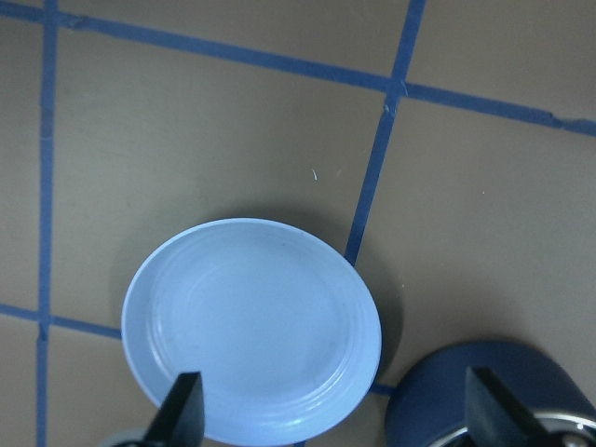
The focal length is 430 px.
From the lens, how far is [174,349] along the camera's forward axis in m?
0.359

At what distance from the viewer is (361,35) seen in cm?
28.0

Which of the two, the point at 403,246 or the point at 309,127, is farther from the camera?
the point at 403,246

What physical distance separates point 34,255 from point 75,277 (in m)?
0.036

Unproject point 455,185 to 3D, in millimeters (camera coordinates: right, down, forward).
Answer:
(108, -25, 307)

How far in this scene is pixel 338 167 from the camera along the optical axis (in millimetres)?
308

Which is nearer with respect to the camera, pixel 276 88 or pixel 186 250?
pixel 276 88

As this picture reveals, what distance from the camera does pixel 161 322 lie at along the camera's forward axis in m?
0.351

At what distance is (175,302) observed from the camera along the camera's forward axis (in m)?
0.345

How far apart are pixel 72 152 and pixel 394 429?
0.322 metres

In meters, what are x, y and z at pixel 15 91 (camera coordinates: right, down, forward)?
(-0.206, -0.092, 0.306)

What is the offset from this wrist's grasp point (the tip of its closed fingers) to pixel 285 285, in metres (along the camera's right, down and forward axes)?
(-0.025, -0.010, 0.176)

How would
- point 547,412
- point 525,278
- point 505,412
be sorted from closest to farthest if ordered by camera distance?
point 505,412 → point 547,412 → point 525,278

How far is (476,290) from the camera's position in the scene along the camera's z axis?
330 millimetres

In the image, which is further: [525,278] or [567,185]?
[525,278]

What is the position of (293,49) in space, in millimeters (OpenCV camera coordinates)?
(-7, -113, 286)

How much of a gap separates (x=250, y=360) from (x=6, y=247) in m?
0.219

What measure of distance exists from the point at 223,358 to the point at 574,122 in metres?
0.316

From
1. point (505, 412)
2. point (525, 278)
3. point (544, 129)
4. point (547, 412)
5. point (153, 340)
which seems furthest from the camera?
point (153, 340)

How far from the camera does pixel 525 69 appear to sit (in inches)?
11.02

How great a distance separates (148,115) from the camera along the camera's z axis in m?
0.305

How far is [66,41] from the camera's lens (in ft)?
0.961

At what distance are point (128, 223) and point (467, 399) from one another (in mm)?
274

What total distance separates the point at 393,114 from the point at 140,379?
282mm

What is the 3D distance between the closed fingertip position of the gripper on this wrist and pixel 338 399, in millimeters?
205

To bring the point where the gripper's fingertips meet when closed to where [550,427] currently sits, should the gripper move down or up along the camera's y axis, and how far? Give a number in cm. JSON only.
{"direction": "down", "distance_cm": 6.8}

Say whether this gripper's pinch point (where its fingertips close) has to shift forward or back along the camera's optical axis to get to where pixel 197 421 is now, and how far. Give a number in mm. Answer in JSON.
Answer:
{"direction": "back", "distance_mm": 23}
